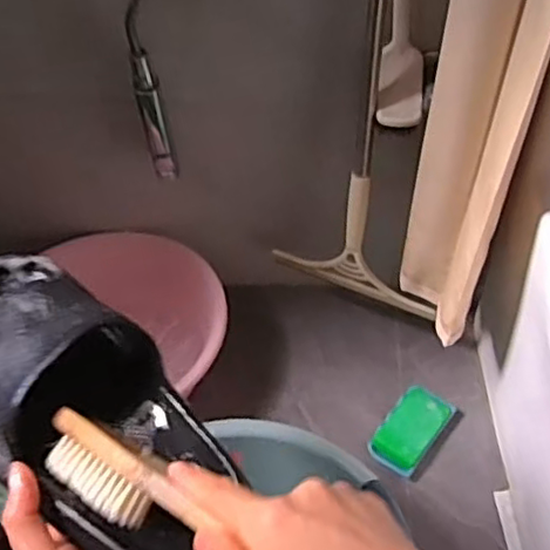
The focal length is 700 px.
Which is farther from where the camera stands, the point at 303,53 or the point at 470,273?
the point at 303,53

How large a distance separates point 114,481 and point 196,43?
566 mm

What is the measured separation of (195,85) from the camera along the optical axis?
87.8 centimetres

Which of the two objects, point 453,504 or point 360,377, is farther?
point 360,377

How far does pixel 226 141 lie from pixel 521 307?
1.421ft

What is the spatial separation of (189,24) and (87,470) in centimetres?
55.4

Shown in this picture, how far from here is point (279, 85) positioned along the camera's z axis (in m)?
0.876

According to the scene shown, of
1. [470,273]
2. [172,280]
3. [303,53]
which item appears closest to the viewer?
[470,273]

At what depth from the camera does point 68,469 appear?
1.428ft

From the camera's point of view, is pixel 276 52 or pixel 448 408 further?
pixel 448 408

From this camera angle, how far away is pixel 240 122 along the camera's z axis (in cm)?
91.6

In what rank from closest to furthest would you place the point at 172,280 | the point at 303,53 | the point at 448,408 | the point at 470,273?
1. the point at 470,273
2. the point at 303,53
3. the point at 448,408
4. the point at 172,280

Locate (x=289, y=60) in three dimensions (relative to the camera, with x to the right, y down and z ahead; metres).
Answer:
(0.020, -0.257, 0.850)

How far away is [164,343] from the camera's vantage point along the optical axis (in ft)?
3.416

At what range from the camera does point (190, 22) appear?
0.818 m

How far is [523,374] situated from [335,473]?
0.802 ft

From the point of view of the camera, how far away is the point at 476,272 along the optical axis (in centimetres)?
73.3

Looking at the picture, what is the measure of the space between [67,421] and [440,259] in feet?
1.630

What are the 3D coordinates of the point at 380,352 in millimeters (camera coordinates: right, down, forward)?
(161, 116, 1044)

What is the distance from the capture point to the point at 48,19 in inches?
32.27

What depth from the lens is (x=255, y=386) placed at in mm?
1016

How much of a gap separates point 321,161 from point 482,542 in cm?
53.4

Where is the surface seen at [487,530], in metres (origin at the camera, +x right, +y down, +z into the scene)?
(0.271, 0.326, 0.867)
